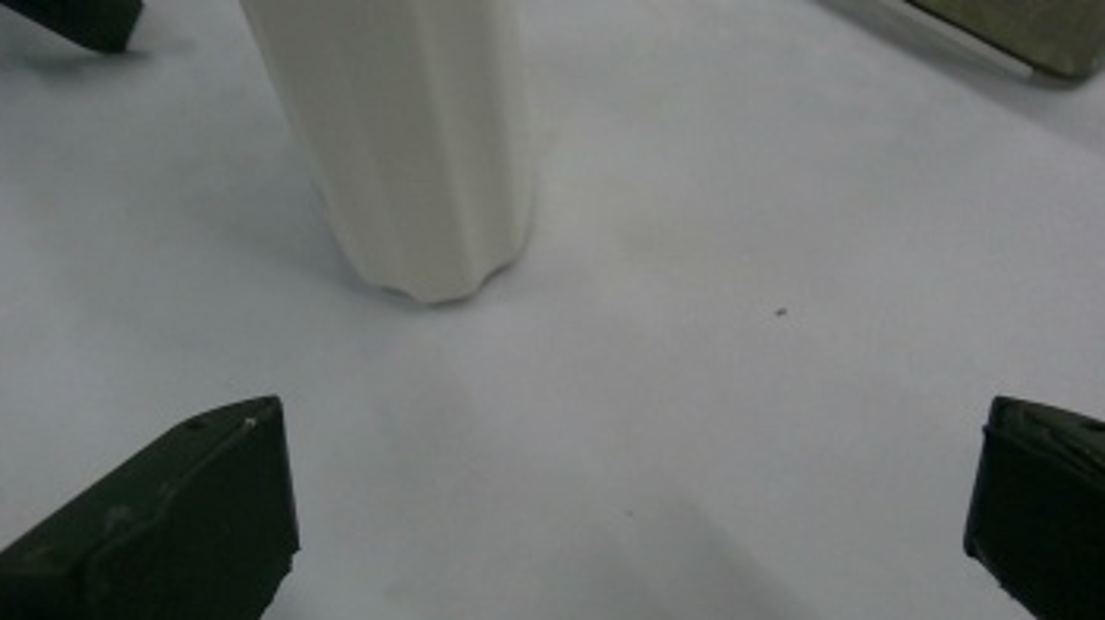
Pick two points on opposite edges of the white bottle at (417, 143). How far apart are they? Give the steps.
Actual size ≈ 4.5 cm
Edge pixels: (310, 154), (526, 132)
Apparent size = sqrt((526 - 310)^2 + (154 - 132)^2) = 217 px
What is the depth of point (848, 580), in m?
0.136
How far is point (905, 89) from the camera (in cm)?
21.3
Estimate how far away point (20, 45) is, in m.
0.232
